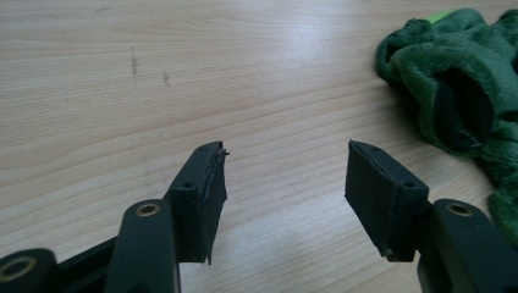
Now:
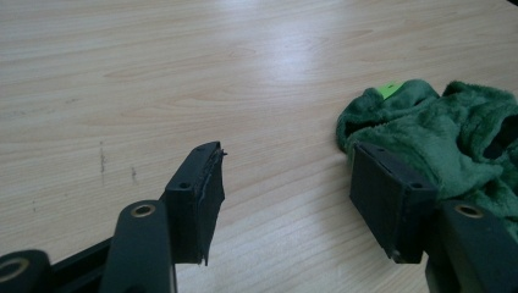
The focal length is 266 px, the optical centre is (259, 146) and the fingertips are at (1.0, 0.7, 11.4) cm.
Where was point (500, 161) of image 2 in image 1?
out of view
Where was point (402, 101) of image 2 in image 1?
[452, 25]
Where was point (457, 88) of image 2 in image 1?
[515, 13]
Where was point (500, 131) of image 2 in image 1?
out of view
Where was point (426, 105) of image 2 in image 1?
[479, 28]
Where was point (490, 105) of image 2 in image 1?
out of view
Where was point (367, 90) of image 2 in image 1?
[410, 20]
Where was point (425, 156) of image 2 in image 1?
[483, 65]
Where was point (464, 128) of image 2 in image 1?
out of view
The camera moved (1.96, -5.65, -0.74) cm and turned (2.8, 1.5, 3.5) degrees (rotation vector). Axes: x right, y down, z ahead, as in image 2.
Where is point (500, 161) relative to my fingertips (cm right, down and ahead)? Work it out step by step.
Match in image 1: out of view, so can't triangulate
Depth: about 20.3 cm
Right of the camera: about 18.6 cm
Down from the camera: about 1.2 cm
From the fingertips = (right, down, depth) - fingertips = (18.6, 1.2, 20.3) - (1.0, 0.7, 11.4) = (17.6, 0.5, 8.9) cm
Between the fingers? no
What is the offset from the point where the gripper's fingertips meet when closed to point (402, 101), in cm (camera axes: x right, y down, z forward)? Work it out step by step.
Match in image 1: (452, 25)
Lens distortion: small
Without the rotation = (452, 25) rotated by (-2.8, -1.5, -3.5) degrees = (431, 32)
Disparity in y = 32 - 101 = -69 px
Pixels from centre = 32 - 146 = -114 px
Depth = (focal length * move down - pixels from centre * move ahead) / disparity = (266 * (-5.65) - (-114) * (-0.74)) / (-69) = (-1502.9 - 84.36) / (-69) = -1587.26 / (-69) = 23.0 cm
Right of the camera = (x - centre x) * depth / focal length = (402 - 259) * 23.0 / 266 = 12.4 cm
Down from the camera = (y - centre y) * depth / focal length = (101 - 146) * 23.0 / 266 = -3.9 cm
From the fingertips = (right, down, depth) - fingertips = (12.4, -3.9, 23.0) - (1.0, 0.7, 11.4) = (11.4, -4.6, 11.6) cm
Between the fingers? no
